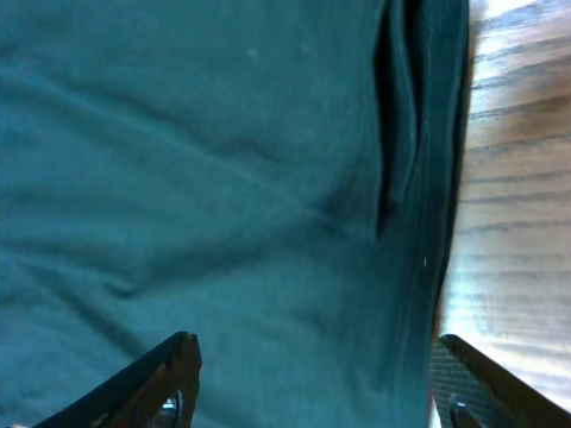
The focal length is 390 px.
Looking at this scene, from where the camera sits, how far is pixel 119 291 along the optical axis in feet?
0.804

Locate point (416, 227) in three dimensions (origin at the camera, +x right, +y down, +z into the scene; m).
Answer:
(0.050, 0.005, 0.142)

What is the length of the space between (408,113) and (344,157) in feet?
0.094

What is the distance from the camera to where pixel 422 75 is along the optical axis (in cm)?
12.1

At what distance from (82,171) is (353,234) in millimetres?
152

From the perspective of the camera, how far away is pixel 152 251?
0.216 meters

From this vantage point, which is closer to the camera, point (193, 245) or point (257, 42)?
point (257, 42)

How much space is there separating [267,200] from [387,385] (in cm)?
10.4

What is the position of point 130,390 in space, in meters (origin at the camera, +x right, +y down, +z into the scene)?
(-0.026, 0.029, 0.066)

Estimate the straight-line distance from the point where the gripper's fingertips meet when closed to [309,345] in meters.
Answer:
0.102

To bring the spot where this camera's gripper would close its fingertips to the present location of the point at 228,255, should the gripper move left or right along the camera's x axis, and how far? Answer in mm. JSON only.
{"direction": "left", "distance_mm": 34}

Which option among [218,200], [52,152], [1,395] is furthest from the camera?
[1,395]

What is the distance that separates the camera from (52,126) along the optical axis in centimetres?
21.2

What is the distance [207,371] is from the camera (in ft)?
0.781

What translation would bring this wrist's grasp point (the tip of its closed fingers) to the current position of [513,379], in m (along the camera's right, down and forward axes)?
(0.033, -0.005, -0.030)

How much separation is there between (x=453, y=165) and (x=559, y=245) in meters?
0.044

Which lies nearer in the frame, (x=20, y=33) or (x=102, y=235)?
(x=20, y=33)

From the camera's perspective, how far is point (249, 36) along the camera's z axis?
143 mm

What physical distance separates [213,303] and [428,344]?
112 mm

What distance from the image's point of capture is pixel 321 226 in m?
0.161

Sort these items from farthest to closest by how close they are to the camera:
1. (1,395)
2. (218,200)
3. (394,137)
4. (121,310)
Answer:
(1,395) > (121,310) > (218,200) > (394,137)

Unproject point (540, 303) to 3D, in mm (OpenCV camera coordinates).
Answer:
(92, 33, 132)

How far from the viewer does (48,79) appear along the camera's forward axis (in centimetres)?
19.9

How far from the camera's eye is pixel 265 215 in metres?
0.172

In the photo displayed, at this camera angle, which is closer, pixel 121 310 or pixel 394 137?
pixel 394 137

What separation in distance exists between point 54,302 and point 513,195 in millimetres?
300

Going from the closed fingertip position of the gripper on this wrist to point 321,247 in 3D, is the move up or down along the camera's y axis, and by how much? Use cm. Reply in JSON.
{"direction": "up", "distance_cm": 2.0}
